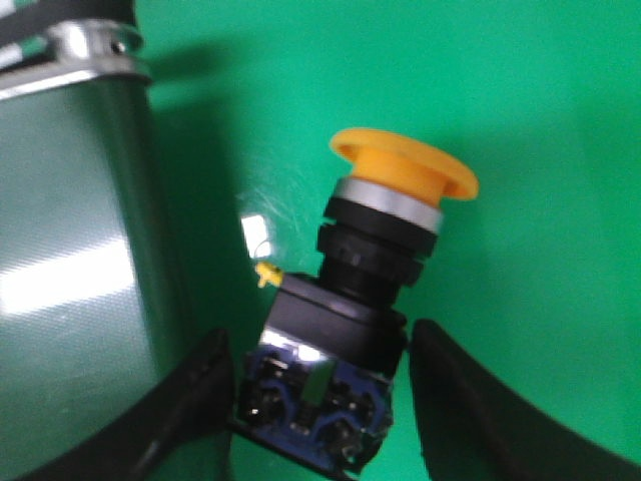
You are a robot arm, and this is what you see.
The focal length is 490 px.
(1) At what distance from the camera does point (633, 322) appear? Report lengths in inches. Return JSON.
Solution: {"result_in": 7.6}
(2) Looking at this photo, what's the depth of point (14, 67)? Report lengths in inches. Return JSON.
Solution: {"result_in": 5.4}
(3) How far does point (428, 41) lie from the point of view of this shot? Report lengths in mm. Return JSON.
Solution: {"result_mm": 195}
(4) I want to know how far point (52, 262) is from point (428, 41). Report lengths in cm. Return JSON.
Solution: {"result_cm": 15.4}
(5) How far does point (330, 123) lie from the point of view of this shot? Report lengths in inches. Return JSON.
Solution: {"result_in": 7.7}
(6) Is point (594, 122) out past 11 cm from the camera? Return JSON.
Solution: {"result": true}
